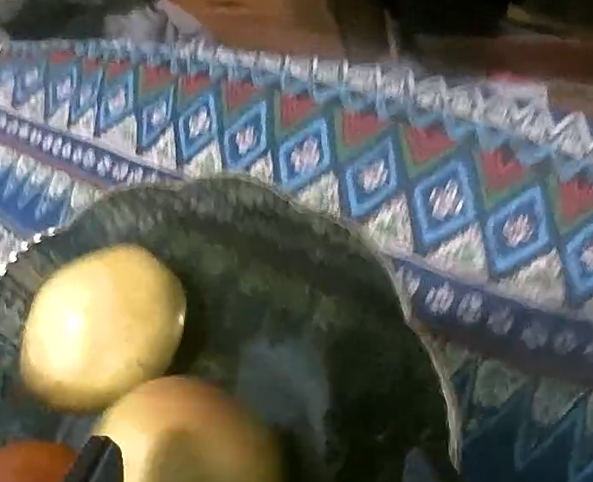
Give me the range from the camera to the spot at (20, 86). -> approximately 35.8 centimeters
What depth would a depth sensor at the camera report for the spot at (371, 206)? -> approximately 23.3 centimeters
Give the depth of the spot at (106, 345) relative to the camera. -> approximately 19.5 centimeters
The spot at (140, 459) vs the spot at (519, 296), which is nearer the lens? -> the spot at (140, 459)
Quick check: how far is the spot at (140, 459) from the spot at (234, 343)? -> approximately 8.2 centimeters
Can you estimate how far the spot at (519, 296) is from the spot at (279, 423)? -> approximately 10.6 centimeters
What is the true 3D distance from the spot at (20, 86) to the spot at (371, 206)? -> approximately 29.4 centimeters
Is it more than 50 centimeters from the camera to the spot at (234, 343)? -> no
